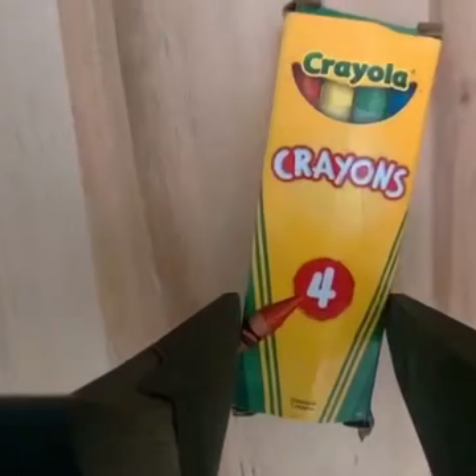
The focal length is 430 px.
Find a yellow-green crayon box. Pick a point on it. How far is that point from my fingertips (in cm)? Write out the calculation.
Where the fingertips would meet: pixel (316, 317), depth: about 11.0 cm
Yellow-green crayon box: pixel (357, 61), depth: about 9.5 cm
Ahead = object depth - fingertip depth = 9.5 - 11.0 = -1.5 cm
Right of the fingertips: about 0.8 cm
Down from the fingertips: about -5.9 cm
Distance = sqrt(ahead^2 + right^2 + down^2) = sqrt((-1.5)^2 + 0.8^2 + (-5.9)^2) = 6.1 cm
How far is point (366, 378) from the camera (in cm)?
10.5
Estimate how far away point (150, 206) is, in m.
0.113
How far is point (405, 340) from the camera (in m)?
0.092
